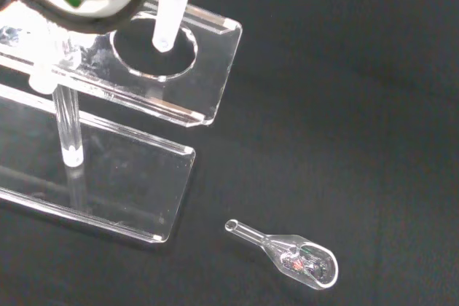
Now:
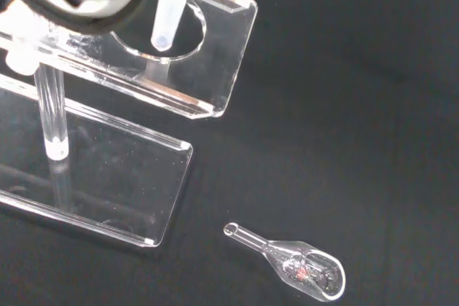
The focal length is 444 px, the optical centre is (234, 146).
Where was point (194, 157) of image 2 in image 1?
[196, 160]
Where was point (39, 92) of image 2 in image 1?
[57, 107]
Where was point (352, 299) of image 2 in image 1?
[346, 288]
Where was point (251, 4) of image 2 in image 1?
[237, 26]
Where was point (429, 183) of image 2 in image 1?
[418, 179]
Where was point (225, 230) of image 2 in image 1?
[226, 226]
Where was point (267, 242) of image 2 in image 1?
[264, 237]
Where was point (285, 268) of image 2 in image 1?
[282, 260]
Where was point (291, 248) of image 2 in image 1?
[287, 241]
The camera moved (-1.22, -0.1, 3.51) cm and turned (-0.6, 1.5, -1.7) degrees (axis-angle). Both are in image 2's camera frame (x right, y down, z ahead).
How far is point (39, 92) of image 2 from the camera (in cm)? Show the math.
Same point in image 1: (57, 107)
Lens distortion: small
Without the rotation = (57, 107) rotated by (0.6, -1.5, 1.7) degrees = (45, 96)
Shift in x = 45 − 39 = 6 px, too small to triangulate
Depth ≈ 27.6 cm
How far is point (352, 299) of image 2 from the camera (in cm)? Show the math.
Same point in image 1: (346, 288)
Lens distortion: small
Without the rotation = (346, 288) rotated by (0.6, -1.5, 1.7) degrees = (329, 285)
Shift in x = 329 − 352 = -23 px
Pixels from centre = 329 − 234 = 95 px
Depth = (focal length × move right − pixels from centre × move ahead) ÷ shift = (444 × (-1.22) − 95 × 3.51) ÷ (-23) = (-541.68 − 333.45) ÷ (-23) = -875.13 ÷ (-23) = 38.0 cm
